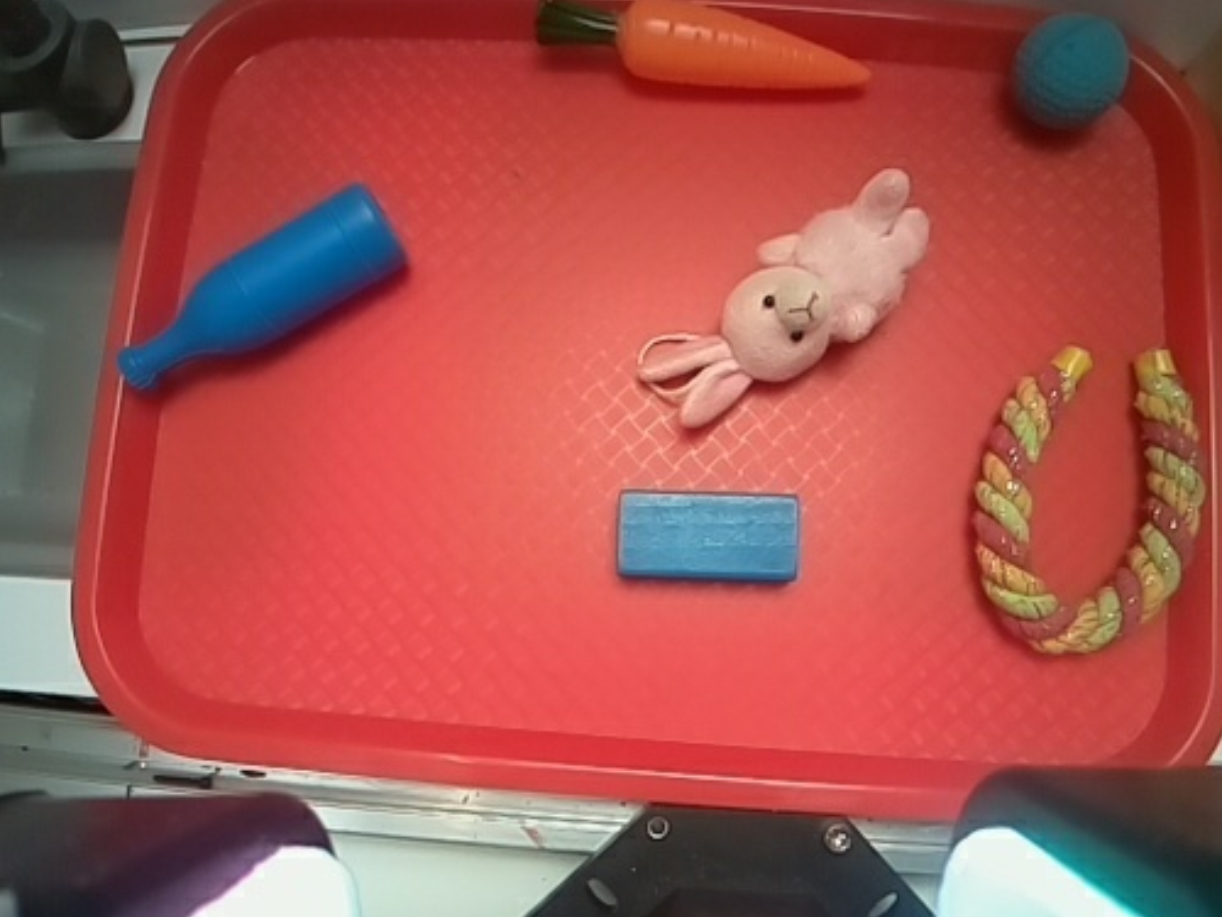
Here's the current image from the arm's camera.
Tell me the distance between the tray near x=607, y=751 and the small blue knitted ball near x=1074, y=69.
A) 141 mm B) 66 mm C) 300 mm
C
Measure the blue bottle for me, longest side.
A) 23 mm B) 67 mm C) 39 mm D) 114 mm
D
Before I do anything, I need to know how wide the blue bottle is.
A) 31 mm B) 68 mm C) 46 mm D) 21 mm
A
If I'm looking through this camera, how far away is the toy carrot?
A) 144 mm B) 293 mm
B
